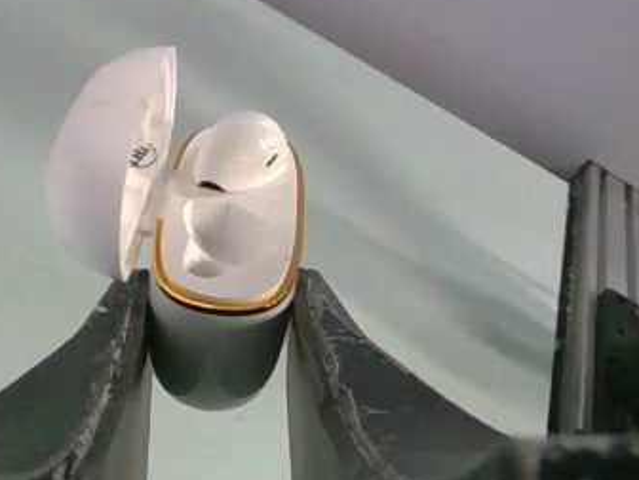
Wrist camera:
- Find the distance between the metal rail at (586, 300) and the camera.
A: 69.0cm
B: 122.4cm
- A
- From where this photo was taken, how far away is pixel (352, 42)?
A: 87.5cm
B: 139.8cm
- A
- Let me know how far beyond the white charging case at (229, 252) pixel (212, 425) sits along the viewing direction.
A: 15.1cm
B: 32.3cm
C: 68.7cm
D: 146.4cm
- B
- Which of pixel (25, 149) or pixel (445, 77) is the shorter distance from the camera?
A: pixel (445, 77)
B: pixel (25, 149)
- B
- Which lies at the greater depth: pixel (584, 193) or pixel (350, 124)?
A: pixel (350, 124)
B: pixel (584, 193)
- B
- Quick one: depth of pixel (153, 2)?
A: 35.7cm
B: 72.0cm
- B
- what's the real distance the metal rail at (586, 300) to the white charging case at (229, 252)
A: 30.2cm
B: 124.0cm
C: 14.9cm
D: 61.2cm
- D
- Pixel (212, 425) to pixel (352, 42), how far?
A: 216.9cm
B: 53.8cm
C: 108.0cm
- B
